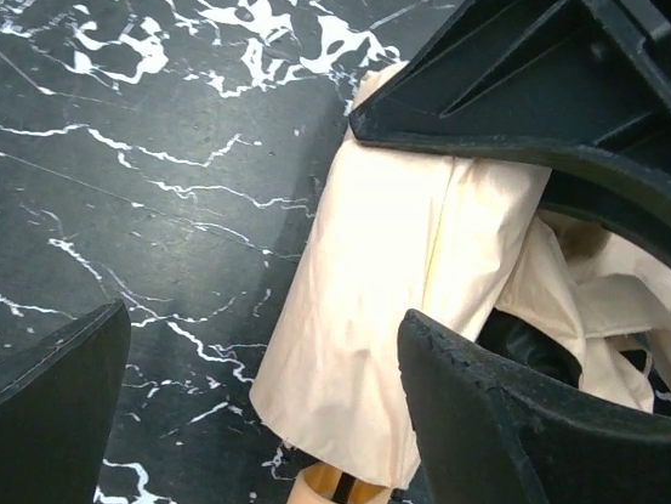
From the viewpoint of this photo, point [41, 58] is 21.2 cm away.
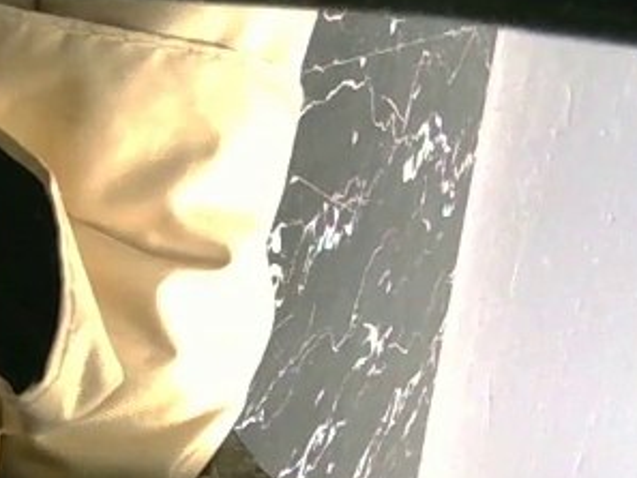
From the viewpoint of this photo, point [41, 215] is 8.6 cm away.
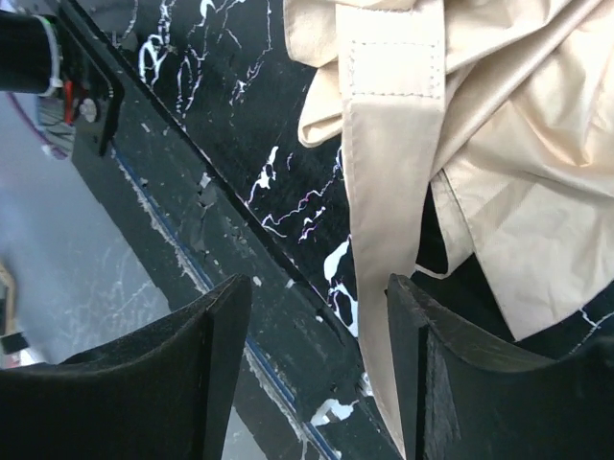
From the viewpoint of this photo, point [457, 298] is 17.1 cm away.
